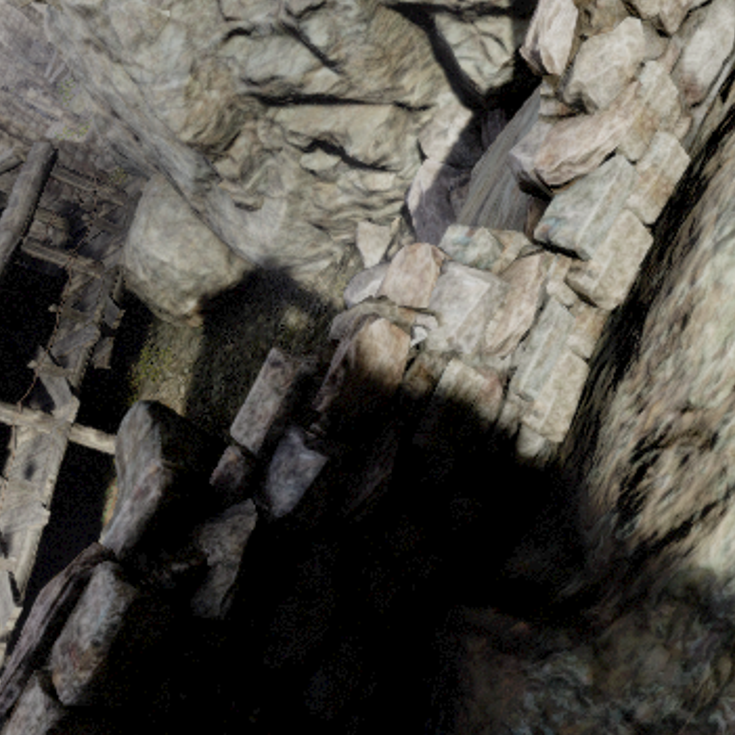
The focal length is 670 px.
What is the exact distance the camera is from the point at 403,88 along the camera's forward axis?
9570 millimetres

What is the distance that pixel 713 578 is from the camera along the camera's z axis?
1.22 meters

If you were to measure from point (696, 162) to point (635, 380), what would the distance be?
582 mm

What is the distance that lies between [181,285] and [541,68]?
1457 centimetres

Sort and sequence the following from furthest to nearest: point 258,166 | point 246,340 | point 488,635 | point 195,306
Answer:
point 195,306 → point 246,340 → point 258,166 → point 488,635

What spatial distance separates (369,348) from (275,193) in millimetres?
10956

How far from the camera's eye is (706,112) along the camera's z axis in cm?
165

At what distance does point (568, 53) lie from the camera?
4.89ft

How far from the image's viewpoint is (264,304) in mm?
14439

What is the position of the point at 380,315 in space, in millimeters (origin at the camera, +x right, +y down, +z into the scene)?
(33, -117, 1475)

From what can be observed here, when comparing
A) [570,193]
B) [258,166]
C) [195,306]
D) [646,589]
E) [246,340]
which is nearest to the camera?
[646,589]

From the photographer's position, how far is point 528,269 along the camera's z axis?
1.55 meters

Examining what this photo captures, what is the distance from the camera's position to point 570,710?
128 centimetres

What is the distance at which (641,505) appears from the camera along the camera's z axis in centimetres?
137

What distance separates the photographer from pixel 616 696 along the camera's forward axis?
124 cm

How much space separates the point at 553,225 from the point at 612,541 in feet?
2.38

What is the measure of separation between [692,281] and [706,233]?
0.12m

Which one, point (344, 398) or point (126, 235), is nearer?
point (344, 398)

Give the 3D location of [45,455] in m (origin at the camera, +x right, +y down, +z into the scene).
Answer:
(-6.64, 1.81, 14.50)

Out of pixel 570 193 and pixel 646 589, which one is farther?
pixel 570 193

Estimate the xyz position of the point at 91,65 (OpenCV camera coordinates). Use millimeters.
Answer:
(-5492, -6077, 13794)

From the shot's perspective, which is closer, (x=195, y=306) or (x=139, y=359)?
(x=195, y=306)

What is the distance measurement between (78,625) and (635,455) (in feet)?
3.73
